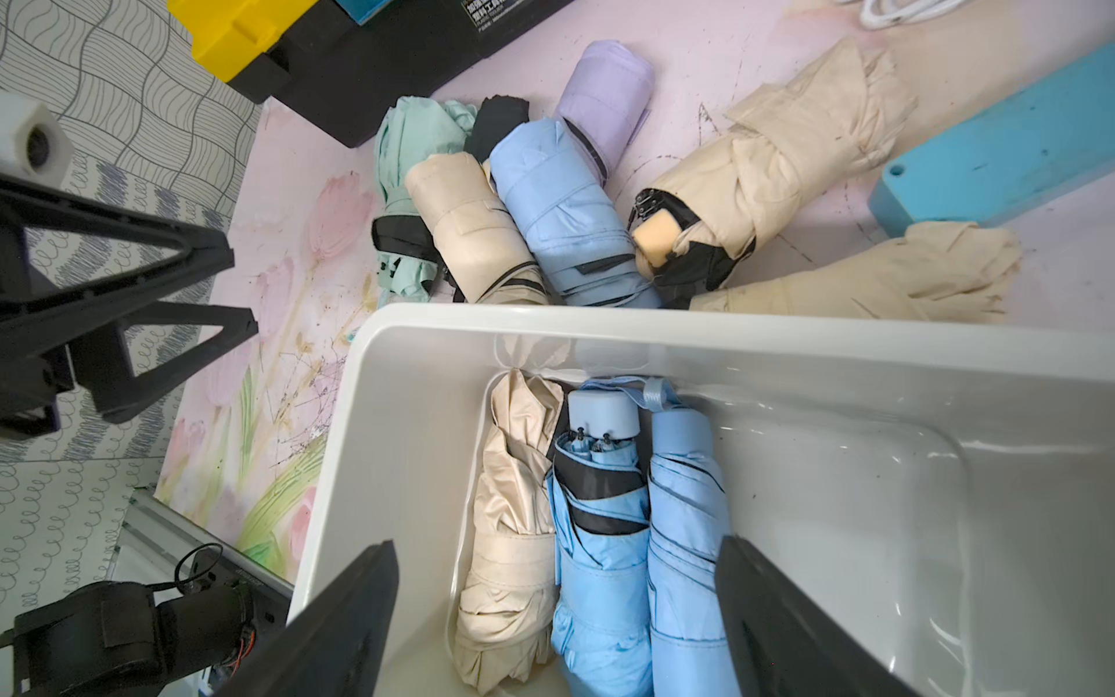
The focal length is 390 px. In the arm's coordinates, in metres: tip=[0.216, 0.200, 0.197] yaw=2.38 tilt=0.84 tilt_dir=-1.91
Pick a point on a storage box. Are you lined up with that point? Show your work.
Storage box: at (915, 448)
Where the gripper would land if lowered straight down: (653, 511)
Gap right in the picture ~ 0.130 m
Gap up in the picture ~ 0.030 m
Picture right, in the arm's axes = (cos(yaw), sin(yaw)) = (cos(2.38), sin(2.38)) = (-0.724, 0.690)
Picture up, in the arm's axes = (-sin(yaw), cos(yaw)) = (-0.690, -0.724)
Move = gap right * picture right + gap up * picture up = 0.130 * (-0.724, 0.690) + 0.030 * (-0.690, -0.724) = (-0.115, 0.068) m
Goal = tip + move = (0.216, 0.200) + (-0.115, 0.068) = (0.101, 0.268) m
Distance to move = sqrt((-0.115)**2 + 0.068**2) = 0.134 m
Lined up (within 0.02 m)? 0.134 >= 0.02, so no
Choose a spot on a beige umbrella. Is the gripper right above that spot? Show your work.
Beige umbrella: at (938, 274)
Where the gripper would land if lowered straight down: (653, 511)
Gap right in the picture ~ 0.137 m
Gap up in the picture ~ 0.101 m
Picture right, in the arm's axes = (cos(yaw), sin(yaw)) = (cos(2.38), sin(2.38)) = (-0.724, 0.690)
Picture up, in the arm's axes = (-sin(yaw), cos(yaw)) = (-0.690, -0.724)
Move = gap right * picture right + gap up * picture up = 0.137 * (-0.724, 0.690) + 0.101 * (-0.690, -0.724) = (-0.169, 0.021) m
Goal = tip + move = (0.216, 0.200) + (-0.169, 0.021) = (0.047, 0.221) m
Distance to move = sqrt((-0.169)**2 + 0.021**2) = 0.170 m
Lined up (within 0.02 m)? 0.170 >= 0.02, so no
